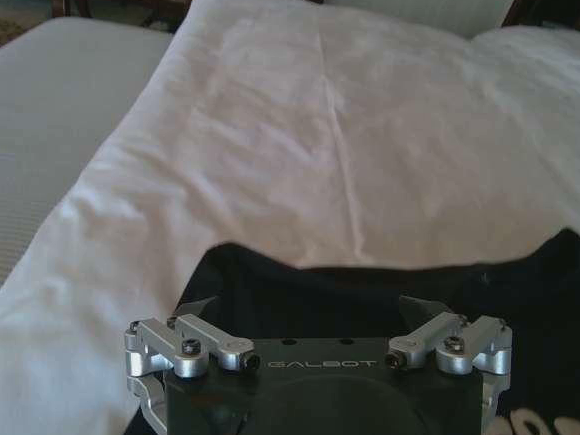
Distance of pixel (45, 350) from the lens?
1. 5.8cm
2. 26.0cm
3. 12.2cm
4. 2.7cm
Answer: 2.
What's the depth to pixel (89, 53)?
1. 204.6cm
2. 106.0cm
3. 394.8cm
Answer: 2.
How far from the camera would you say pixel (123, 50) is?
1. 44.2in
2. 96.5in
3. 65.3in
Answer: 1.
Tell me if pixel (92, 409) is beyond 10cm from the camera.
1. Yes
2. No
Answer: 1.
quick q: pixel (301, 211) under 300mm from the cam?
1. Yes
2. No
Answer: 2.
